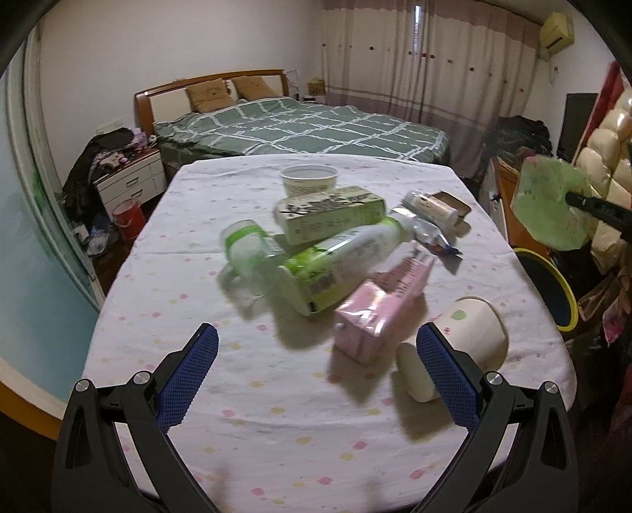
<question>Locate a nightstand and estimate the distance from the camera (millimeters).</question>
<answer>(132, 182), 1416mm</answer>
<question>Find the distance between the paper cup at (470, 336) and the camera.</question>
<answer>I'd estimate 151mm.</answer>
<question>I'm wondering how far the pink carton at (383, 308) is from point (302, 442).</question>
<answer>Approximately 123mm.</answer>
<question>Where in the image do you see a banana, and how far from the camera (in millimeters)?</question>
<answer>I don't see the banana anywhere in the frame.</answer>
